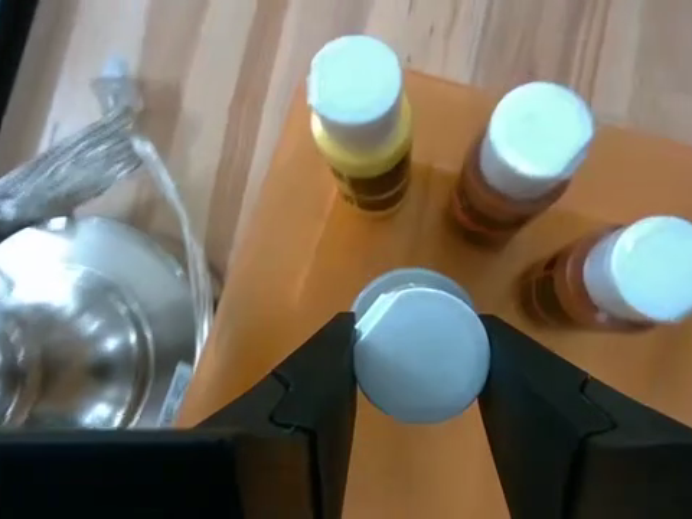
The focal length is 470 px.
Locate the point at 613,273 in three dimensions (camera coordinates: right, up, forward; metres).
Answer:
(0.066, -0.003, 0.112)

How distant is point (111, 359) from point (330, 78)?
13.4cm

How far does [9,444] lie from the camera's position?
0.036 m

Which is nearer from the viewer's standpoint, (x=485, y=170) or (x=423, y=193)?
(x=485, y=170)

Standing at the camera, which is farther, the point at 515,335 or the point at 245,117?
the point at 245,117

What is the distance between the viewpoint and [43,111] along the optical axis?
256mm

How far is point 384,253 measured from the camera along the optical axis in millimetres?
221

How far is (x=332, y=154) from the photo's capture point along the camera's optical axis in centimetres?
15.3

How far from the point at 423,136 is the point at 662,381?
156 mm

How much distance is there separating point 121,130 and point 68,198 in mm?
38

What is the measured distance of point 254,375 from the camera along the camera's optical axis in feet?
0.697

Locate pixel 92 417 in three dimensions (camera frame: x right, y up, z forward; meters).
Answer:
(-0.095, -0.059, 0.180)

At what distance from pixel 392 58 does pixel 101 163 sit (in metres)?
0.141

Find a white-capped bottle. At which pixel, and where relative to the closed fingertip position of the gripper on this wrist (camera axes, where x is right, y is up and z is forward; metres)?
(420, 346), offset (-0.002, 0.003, -0.019)

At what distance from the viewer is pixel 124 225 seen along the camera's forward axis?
8.03 inches

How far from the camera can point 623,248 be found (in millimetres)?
112

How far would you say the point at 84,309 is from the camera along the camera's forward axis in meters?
0.185

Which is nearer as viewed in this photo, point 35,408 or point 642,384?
point 35,408
